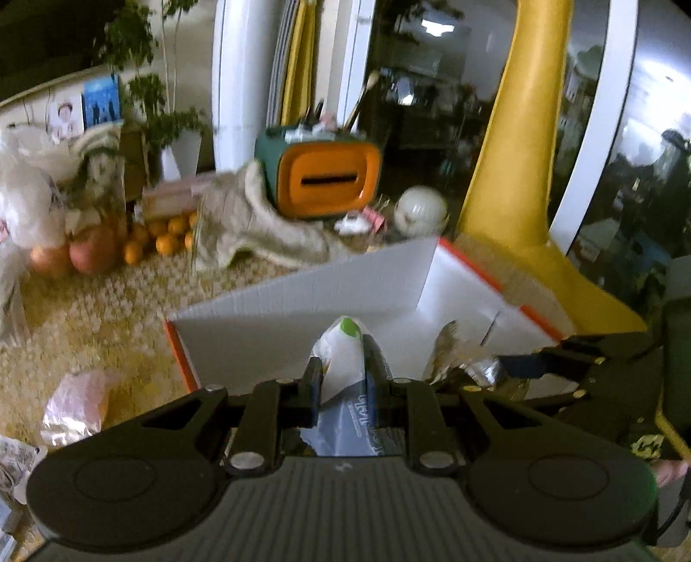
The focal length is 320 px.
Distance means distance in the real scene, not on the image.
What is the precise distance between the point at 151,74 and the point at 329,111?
3.069 ft

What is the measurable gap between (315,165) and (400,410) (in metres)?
0.444

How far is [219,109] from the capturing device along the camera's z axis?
135.5cm

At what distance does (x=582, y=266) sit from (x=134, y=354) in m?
2.391

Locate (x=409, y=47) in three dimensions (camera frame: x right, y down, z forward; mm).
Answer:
(426, -1543, 1635)

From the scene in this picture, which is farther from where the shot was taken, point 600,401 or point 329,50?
point 329,50

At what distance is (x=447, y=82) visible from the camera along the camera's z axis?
7.999ft

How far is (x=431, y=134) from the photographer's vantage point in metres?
2.427

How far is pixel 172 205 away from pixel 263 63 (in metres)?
1.179

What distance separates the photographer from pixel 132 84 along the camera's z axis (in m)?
1.083

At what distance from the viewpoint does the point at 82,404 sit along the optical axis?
188 millimetres

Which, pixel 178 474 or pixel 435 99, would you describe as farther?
pixel 435 99

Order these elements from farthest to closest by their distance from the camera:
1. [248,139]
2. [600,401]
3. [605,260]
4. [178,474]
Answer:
[605,260], [248,139], [600,401], [178,474]

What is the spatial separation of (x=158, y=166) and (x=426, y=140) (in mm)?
2050

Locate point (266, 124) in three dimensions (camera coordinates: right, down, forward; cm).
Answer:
(-37.8, -80.0, 142.0)

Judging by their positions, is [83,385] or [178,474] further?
[83,385]

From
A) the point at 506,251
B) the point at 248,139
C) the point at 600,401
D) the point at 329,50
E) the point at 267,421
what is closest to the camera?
the point at 267,421

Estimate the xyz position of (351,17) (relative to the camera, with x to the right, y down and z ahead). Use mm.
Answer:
(36, -1232, 1093)

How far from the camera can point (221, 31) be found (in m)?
1.097

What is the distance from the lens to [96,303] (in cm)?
33.6

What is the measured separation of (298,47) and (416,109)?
1.503m

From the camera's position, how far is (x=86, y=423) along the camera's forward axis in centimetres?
18.0

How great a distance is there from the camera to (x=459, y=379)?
19.8cm
